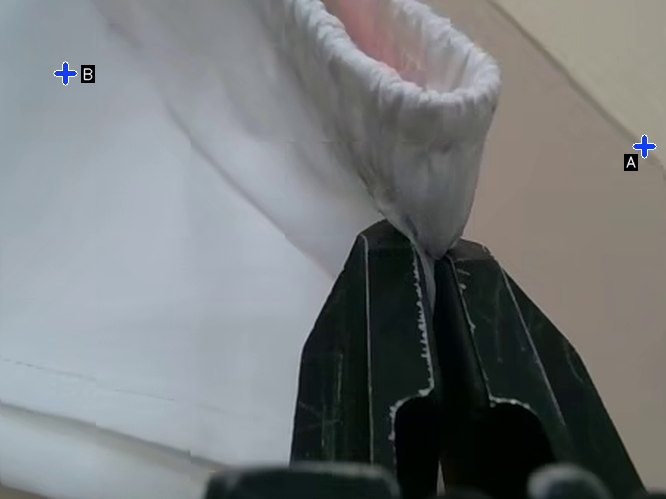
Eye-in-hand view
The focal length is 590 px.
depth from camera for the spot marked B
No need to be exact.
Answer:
Approximately 204 millimeters.
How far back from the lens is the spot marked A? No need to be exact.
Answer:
Approximately 246 millimeters.
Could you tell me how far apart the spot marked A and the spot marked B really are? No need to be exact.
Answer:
Approximately 233 millimeters.
